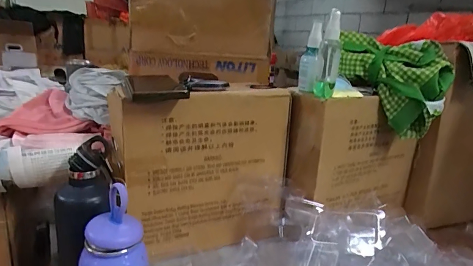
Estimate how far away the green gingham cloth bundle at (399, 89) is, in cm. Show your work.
Edges: (339, 74), (455, 74)
Actual span: about 20.6 cm
Span in the image = 455 - 339 = 116 px
Focal length: about 350 px
Depth = focal length * actual span / span in the image = 350 * 20.6 / 116 = 62.2 cm
